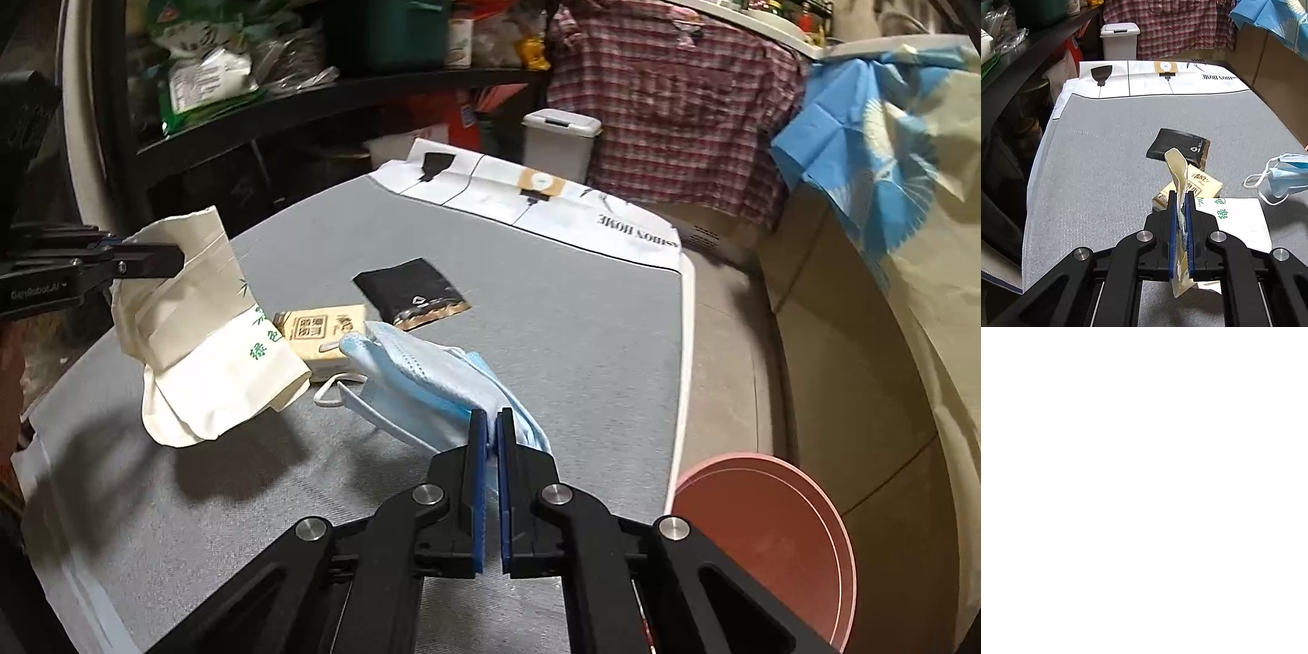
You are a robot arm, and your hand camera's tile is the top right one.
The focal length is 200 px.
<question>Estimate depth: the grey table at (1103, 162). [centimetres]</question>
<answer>29.1 cm</answer>
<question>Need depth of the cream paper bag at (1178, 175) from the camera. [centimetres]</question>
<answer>13.0 cm</answer>
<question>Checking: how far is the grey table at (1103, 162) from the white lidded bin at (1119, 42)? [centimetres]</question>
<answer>79.9 cm</answer>
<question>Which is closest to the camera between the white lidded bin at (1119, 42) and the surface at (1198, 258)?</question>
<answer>the surface at (1198, 258)</answer>
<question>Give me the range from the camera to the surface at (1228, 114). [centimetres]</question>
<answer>37.1 cm</answer>
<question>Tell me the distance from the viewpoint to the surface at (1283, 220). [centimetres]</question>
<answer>21.5 cm</answer>
